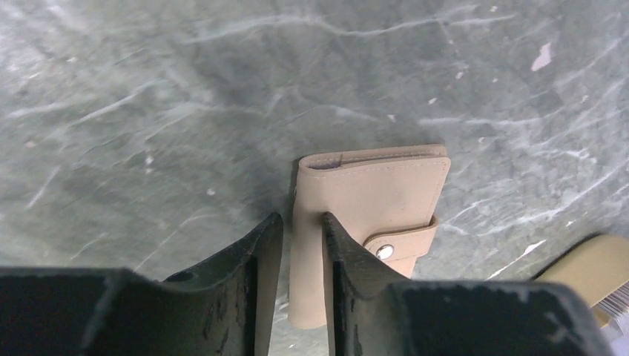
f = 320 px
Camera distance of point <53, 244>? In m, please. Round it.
0.12m.
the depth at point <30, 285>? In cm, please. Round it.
3cm.
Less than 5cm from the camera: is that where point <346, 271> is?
No.
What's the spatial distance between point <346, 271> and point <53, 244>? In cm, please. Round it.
12cm.
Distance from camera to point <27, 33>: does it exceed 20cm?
No.
